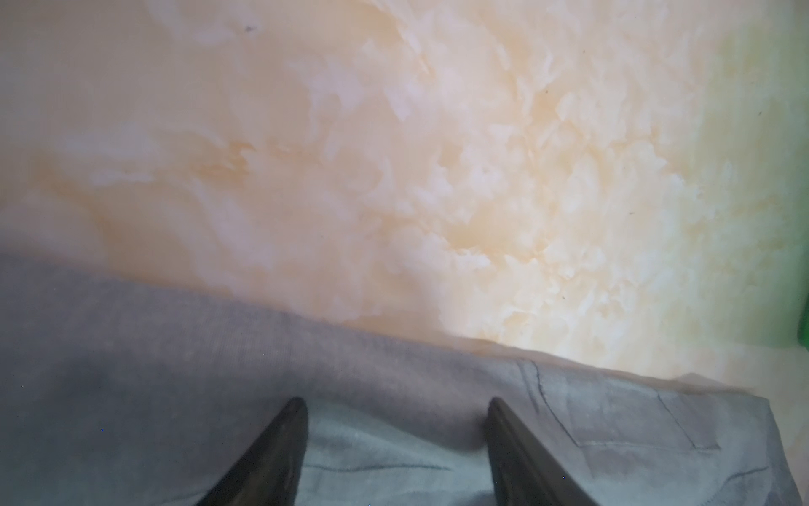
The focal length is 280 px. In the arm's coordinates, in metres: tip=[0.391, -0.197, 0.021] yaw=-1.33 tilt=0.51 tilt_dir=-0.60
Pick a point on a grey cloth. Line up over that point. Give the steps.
Grey cloth: pixel (147, 378)
Where the gripper would land: (387, 410)
Gap right in the image ≈ -0.066 m
Gap up in the image ≈ 0.022 m
Image right, in the arm's axes = (cos(yaw), sin(yaw)) = (cos(-1.33), sin(-1.33)) = (0.238, -0.971)
Image up, in the arm's axes = (-sin(yaw), cos(yaw)) = (0.971, 0.238)
Move = gap right × image right + gap up × image up = -0.066 × (0.238, -0.971) + 0.022 × (0.971, 0.238) = (0.006, 0.069) m
Target = tip + move = (0.391, -0.197) + (0.006, 0.069) = (0.397, -0.128) m
Length of the move = √(0.006² + 0.069²) = 0.069 m
Lined up already (within 0.02 m)? 0.069 ≥ 0.02, so no
